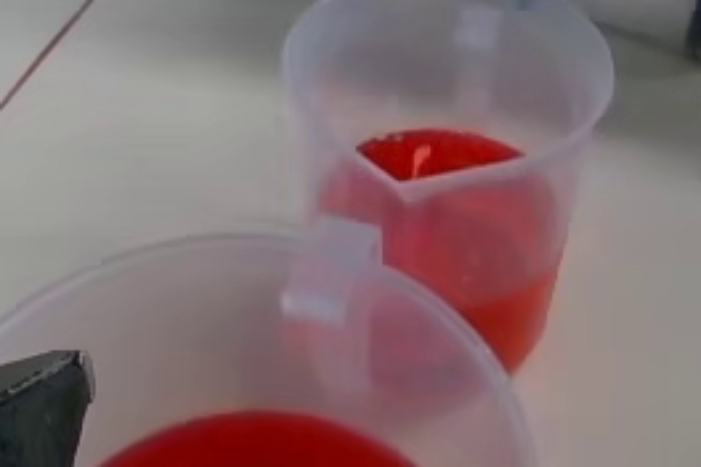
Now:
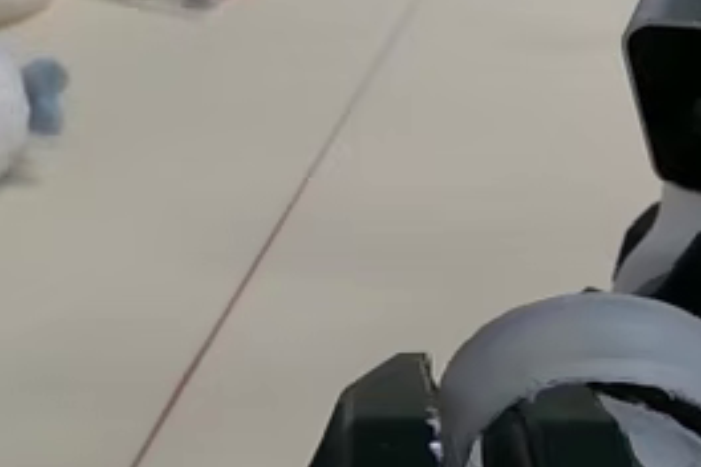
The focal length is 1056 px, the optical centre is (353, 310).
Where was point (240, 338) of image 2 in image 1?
[113, 11]
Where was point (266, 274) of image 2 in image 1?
out of view
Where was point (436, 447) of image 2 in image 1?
on the gripper
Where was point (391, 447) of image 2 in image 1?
on the gripper
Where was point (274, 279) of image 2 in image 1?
out of view
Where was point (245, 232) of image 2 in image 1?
out of view
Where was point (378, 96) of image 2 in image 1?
out of view
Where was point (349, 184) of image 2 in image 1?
out of view
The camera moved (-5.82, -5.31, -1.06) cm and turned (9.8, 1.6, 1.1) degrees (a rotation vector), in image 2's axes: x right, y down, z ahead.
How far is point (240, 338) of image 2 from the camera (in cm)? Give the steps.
In image 1: (113, 11)
Lens distortion: small
Without the rotation = (113, 11) rotated by (-9.8, -1.6, -1.1) degrees = (86, 202)
Parallax in x = 86 - 240 = -154 px
Pixels from centre = 86 - 353 = -267 px
Depth = (focal length * move right - pixels from centre * move ahead) / parallax = (1056 * (-5.82) - (-267) * (-1.06)) / (-154) = (-6145.92 - 283.02) / (-154) = -6428.94 / (-154) = 41.7 cm
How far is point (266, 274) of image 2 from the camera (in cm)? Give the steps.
In image 1: out of view, so can't triangulate
Depth by eye ≈ 44.7 cm
